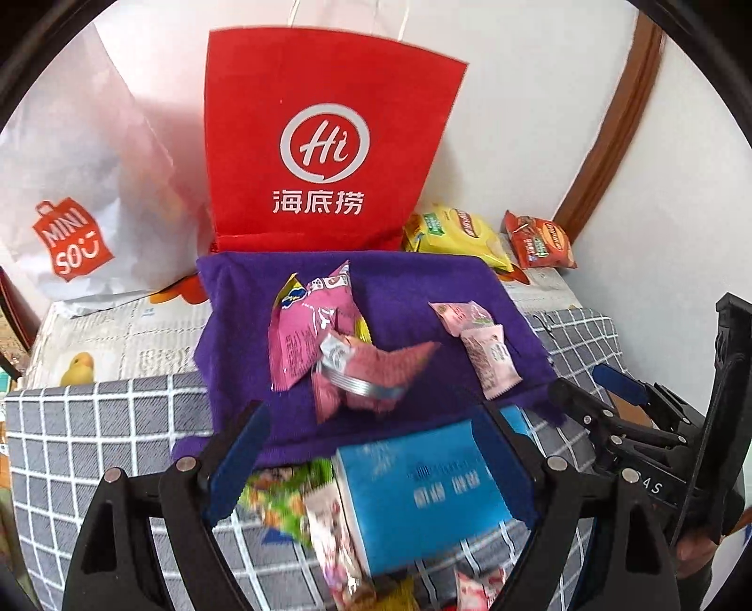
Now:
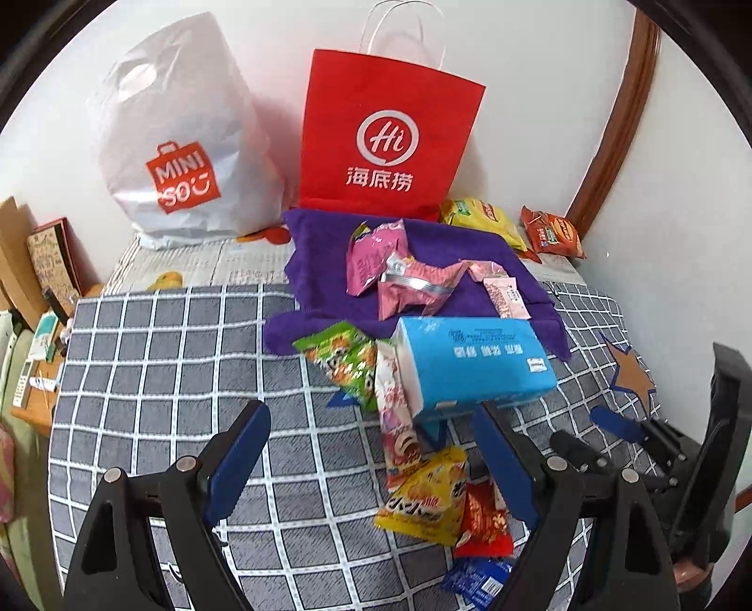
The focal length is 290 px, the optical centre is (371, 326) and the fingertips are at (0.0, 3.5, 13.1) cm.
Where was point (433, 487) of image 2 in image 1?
out of view
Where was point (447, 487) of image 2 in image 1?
out of view
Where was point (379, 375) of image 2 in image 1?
[314, 534]
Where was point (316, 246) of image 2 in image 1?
[233, 319]
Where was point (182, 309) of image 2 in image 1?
[93, 415]
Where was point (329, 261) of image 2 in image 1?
[250, 336]
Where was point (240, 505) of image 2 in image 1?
out of view
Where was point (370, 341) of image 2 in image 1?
[299, 485]
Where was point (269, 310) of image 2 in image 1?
[181, 417]
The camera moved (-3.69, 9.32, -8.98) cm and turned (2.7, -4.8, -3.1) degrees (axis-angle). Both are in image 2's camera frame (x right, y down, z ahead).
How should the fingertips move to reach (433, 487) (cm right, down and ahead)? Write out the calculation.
Match in image 1: out of view, so can't triangulate
Estimated depth: about 17.8 cm
Right of the camera: about 4.4 cm
Down from the camera: about 11.3 cm
Offset = (right, down, depth) - fingertips = (4.4, 11.3, 17.8) - (0.0, 3.5, 13.1) = (4.4, 7.8, 4.7) cm
Is that point where the fingertips would close? no
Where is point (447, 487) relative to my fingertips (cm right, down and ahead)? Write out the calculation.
Match in image 1: out of view, so can't triangulate
Estimated depth: about 17.2 cm
Right of the camera: about 5.2 cm
Down from the camera: about 11.0 cm
Offset = (right, down, depth) - fingertips = (5.2, 11.0, 17.2) - (0.0, 3.5, 13.1) = (5.2, 7.5, 4.1) cm
Is that point where the fingertips would close? no
